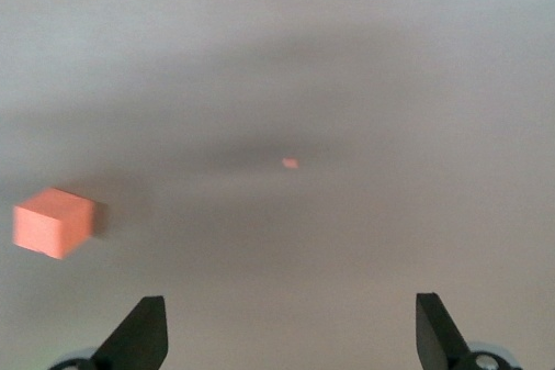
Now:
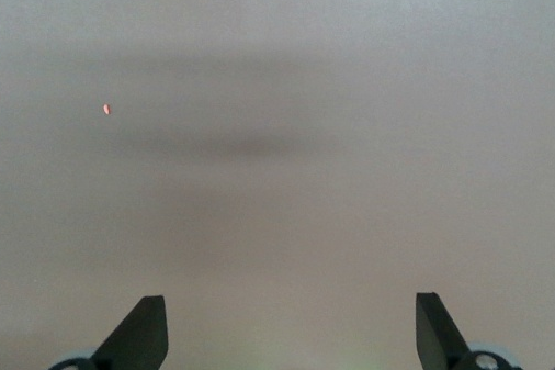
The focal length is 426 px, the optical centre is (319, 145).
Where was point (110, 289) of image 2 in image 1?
[302, 354]
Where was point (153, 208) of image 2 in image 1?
[345, 267]
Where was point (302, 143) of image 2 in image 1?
[526, 179]
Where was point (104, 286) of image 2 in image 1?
[295, 351]
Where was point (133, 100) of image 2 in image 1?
[317, 152]
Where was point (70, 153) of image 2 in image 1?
[251, 216]
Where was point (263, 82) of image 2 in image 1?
[474, 113]
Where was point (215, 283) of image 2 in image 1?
hidden
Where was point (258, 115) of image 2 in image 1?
[468, 153]
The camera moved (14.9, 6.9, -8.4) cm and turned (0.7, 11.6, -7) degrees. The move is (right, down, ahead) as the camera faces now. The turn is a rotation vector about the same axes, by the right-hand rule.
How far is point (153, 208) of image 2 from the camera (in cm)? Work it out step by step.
In image 1: (345, 267)
Lens distortion: small
Corrected for the turn = (345, 267) rotated by (-0.7, -11.6, 7) degrees = (243, 271)
Disparity in x = 243 - 153 = 90 px
Pixels from centre = 243 - 319 = -76 px
Depth = (focal length * move right - pixels from centre * move ahead) / disparity = (426 * 14.9 - (-76) * (-8.4)) / 90 = (6347.4 - 638.4) / 90 = 5709 / 90 = 63.4 cm
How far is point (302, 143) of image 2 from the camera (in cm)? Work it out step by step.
In image 1: (526, 179)
Lens distortion: small
Corrected for the turn = (526, 179) rotated by (-0.7, -11.6, 7) degrees = (423, 200)
Disparity in x = 423 - 302 = 121 px
Pixels from centre = 423 - 319 = 104 px
Depth = (focal length * move right - pixels from centre * move ahead) / disparity = (426 * 14.9 - 104 * (-8.4)) / 121 = (6347.4 - (-873.6)) / 121 = 7221 / 121 = 59.7 cm
